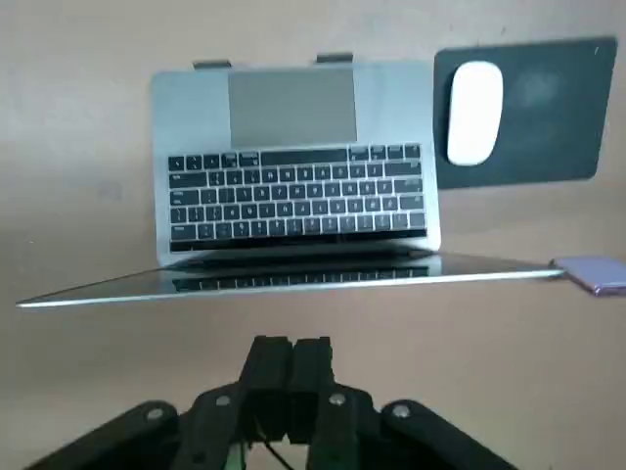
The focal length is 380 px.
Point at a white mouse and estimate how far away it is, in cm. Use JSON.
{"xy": [474, 112], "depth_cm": 42.4}
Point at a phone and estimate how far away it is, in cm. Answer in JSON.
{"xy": [597, 275], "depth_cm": 45.3}
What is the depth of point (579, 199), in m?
0.485
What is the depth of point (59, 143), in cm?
45.0
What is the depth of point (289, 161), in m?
0.406
